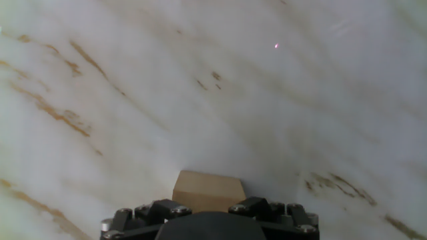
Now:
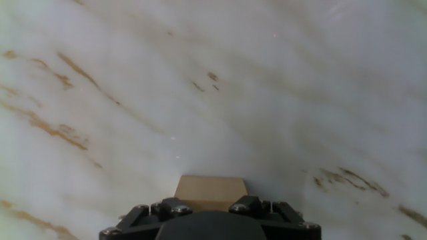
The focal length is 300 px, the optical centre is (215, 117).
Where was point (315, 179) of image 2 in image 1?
[306, 182]
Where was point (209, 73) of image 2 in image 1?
[213, 73]
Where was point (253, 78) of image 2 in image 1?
[255, 81]
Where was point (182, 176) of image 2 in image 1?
[181, 171]
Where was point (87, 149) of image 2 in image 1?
[89, 135]
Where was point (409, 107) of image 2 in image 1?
[402, 120]
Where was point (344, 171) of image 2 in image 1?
[335, 177]
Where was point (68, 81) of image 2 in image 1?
[77, 69]
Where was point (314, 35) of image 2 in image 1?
[316, 45]
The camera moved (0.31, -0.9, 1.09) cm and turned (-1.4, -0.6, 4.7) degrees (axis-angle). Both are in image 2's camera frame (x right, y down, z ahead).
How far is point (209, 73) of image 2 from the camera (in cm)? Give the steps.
In image 1: (213, 73)
Lens distortion: small
Without the rotation = (213, 73) rotated by (1.4, 0.6, -4.7) degrees = (212, 66)
Disparity in y = 66 - 73 = -7 px, too small to triangulate
Depth by eye: about 27.9 cm
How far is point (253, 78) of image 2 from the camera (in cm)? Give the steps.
In image 1: (255, 81)
Lens distortion: small
Without the rotation = (255, 81) rotated by (1.4, 0.6, -4.7) degrees = (255, 70)
Disparity in y = 70 - 78 = -8 px, too small to triangulate
Depth by eye: about 28.0 cm
